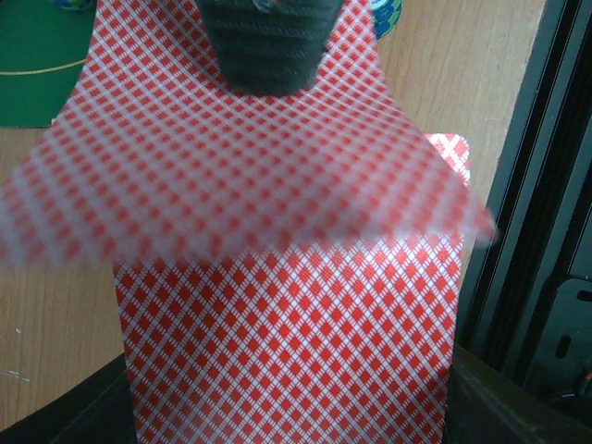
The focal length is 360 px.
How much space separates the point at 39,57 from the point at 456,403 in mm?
306

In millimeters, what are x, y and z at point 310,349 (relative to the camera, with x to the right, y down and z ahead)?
(3, 23, 67)

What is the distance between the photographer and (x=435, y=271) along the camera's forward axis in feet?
0.215

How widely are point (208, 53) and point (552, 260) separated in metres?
0.249

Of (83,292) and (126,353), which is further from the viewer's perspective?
(83,292)

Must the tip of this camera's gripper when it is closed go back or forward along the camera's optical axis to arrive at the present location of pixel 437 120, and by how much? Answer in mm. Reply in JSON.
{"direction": "forward", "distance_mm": 128}

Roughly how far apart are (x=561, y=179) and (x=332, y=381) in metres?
0.237

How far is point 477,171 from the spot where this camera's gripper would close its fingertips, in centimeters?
18.5

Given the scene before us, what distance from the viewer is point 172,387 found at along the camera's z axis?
67mm

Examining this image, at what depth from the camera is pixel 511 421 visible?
0.056 m

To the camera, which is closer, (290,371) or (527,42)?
(290,371)

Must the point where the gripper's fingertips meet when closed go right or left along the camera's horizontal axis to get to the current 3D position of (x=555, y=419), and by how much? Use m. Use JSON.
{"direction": "right", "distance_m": 0.040}

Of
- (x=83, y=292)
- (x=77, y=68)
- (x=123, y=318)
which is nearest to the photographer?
(x=123, y=318)

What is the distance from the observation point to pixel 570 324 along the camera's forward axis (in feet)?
0.728

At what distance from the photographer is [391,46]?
0.220m

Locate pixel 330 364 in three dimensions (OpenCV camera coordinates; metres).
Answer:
(0.008, 0.028, 0.071)

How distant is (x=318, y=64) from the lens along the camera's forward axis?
7.4 cm

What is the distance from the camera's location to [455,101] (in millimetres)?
220

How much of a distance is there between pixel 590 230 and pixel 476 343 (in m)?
0.103

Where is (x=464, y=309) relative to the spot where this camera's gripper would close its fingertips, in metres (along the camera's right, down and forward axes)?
(0.120, 0.025, 0.156)

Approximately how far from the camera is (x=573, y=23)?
0.220m

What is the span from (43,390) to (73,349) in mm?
46

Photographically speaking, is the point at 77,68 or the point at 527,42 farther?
the point at 77,68

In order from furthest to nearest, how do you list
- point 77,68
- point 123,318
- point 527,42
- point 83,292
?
point 83,292
point 77,68
point 527,42
point 123,318

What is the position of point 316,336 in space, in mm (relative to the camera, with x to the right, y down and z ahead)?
(4, 20, 66)

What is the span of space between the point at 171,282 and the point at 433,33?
225mm

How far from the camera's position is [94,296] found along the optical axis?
0.264 metres
